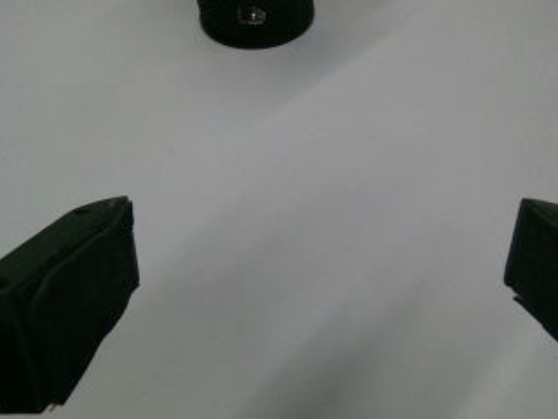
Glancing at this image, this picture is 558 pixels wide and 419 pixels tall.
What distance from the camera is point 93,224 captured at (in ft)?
0.259

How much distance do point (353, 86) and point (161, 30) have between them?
145 millimetres

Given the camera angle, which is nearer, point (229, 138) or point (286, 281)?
point (286, 281)

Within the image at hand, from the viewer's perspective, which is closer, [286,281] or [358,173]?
[286,281]

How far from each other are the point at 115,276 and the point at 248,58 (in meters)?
0.204

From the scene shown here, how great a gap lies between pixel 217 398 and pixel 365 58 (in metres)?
0.215

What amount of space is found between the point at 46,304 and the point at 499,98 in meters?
0.247

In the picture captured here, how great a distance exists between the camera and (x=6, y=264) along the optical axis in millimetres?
66

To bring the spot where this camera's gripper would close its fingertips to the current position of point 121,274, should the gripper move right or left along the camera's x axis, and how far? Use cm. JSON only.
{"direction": "left", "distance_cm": 4.9}

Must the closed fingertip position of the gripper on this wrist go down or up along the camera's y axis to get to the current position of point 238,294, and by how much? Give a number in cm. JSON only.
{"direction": "down", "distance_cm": 2.9}

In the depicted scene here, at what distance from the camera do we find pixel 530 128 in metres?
0.207

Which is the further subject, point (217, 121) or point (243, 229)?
point (217, 121)

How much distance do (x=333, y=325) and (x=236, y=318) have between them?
4.1 cm

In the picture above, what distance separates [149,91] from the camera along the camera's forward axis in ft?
0.780

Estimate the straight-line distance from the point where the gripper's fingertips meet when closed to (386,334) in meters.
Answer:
0.065

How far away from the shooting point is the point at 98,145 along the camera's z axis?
0.215 meters

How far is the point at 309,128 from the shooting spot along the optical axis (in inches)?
8.46

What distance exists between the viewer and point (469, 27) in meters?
0.260

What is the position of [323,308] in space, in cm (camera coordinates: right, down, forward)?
(1.9, 4.2, 15.9)

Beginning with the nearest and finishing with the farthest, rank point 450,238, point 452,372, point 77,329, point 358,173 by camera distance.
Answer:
point 77,329, point 452,372, point 450,238, point 358,173

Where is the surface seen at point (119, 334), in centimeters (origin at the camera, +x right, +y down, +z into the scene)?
(-6.6, 5.1, 15.8)

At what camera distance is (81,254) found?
7.2 cm

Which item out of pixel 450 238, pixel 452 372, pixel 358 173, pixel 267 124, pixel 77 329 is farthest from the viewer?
pixel 267 124

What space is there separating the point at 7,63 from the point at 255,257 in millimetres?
224

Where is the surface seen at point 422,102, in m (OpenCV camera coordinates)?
(0.086, -0.064, 0.222)

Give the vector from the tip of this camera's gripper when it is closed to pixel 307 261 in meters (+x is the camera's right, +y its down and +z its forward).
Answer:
(-0.001, 0.016, 0.058)

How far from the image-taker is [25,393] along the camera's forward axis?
63mm
